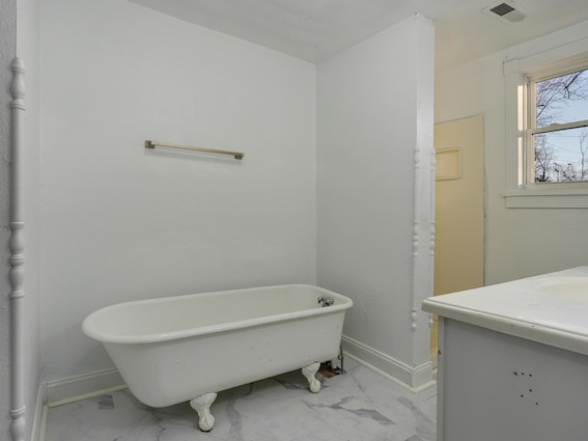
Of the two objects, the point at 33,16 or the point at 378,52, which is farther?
the point at 378,52

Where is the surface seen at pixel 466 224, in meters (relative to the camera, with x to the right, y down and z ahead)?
(1.34, 0.03, 2.58)

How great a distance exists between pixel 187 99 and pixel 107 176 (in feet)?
2.31

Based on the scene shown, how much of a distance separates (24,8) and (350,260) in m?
2.15

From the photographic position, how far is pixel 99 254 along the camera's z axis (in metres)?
1.94

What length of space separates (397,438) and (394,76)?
2010 mm

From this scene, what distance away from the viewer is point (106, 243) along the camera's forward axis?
195 cm

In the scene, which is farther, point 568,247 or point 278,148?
point 278,148

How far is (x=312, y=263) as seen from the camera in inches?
110

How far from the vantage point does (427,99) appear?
6.71ft

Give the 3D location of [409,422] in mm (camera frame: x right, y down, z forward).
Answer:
(569, 998, 1640)

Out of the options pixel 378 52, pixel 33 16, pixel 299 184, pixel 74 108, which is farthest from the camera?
pixel 299 184

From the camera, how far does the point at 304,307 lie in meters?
2.41

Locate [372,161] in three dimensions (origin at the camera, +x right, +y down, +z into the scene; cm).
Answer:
(54, -41, 229)

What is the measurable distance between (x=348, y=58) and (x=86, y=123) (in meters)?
1.79

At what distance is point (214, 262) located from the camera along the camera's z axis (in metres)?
2.30

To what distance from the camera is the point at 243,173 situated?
2.43 meters

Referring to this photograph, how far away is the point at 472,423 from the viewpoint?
85 centimetres

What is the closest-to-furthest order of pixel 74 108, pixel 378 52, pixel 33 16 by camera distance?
pixel 33 16
pixel 74 108
pixel 378 52

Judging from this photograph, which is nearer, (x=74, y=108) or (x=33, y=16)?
(x=33, y=16)

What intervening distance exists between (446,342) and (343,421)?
0.99m

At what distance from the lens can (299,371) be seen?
7.13 ft

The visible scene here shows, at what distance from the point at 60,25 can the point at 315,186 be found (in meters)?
1.90
